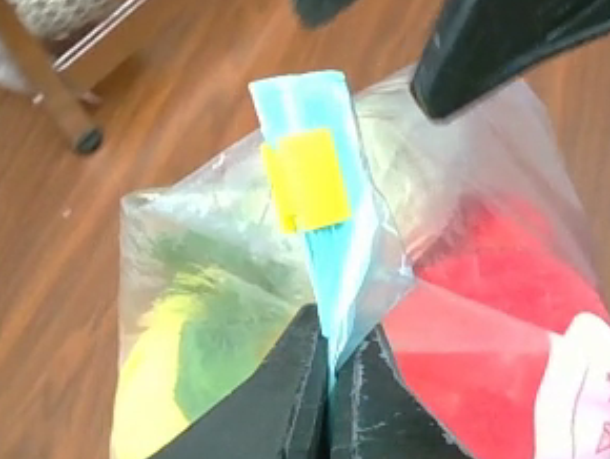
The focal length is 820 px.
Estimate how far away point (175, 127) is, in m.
0.591
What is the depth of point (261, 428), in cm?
9.0
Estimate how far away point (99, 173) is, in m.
0.578
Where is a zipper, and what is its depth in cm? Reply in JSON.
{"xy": [324, 230], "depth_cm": 12.3}
